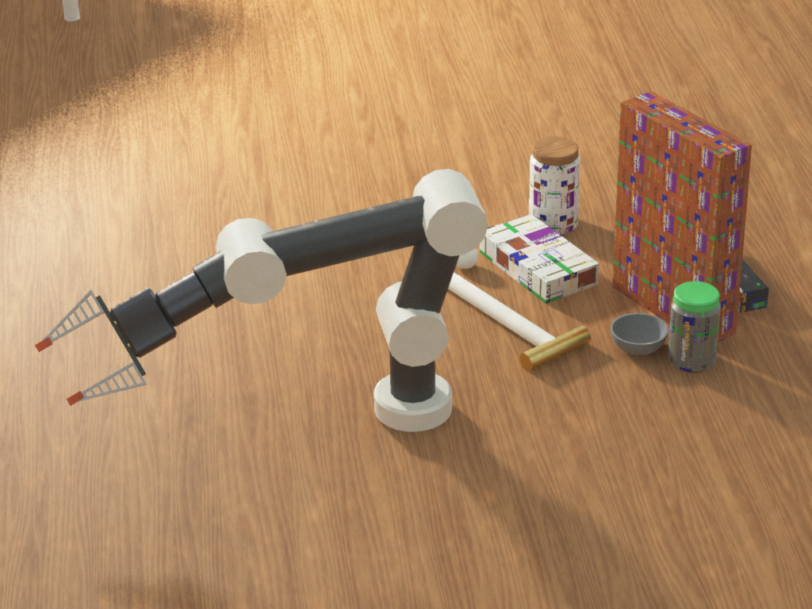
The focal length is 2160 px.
Q1. From where this photo was taken, how far away is point (538, 252)? Answer in m. Format: JSON
A1. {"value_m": 3.20}

Q2. Which is at a greater distance from the camera, the jar at (694, 327) or point (423, 26)? Format: JSON
A2. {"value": "point (423, 26)"}

Q3. depth of the box at (679, 207)
Answer in m. Format: JSON
A3. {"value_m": 2.99}

Q4. Estimate how far the box at (679, 207) lies from the hammer at (522, 327) in the physical scene. Answer in m. Format: JSON
A4. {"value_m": 0.28}

Q5. Range to the hammer at (522, 327)? Answer in m. Format: JSON
A5. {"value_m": 3.06}

Q6. camera-to-point (554, 192) minus camera-to-point (460, 581)? Answer in m. Format: JSON
A6. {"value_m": 0.64}

